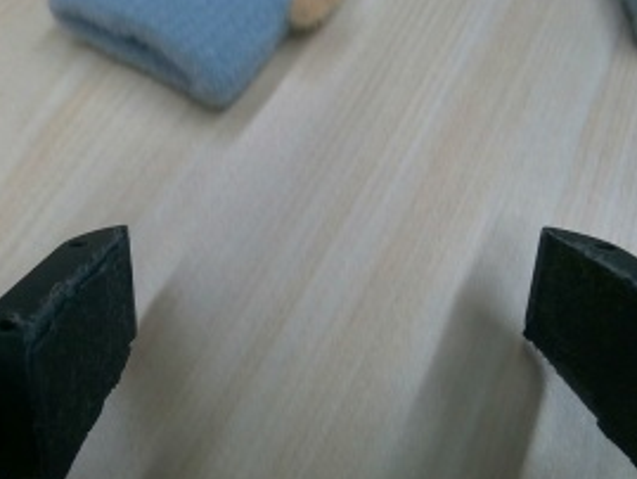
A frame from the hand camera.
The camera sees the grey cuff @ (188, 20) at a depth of 12 cm.
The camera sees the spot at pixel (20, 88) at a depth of 13 cm.
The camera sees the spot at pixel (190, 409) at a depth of 10 cm.
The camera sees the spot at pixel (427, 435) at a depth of 10 cm.
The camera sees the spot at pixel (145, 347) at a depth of 10 cm.
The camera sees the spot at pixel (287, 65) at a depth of 13 cm.
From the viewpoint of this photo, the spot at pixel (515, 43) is 14 cm away.
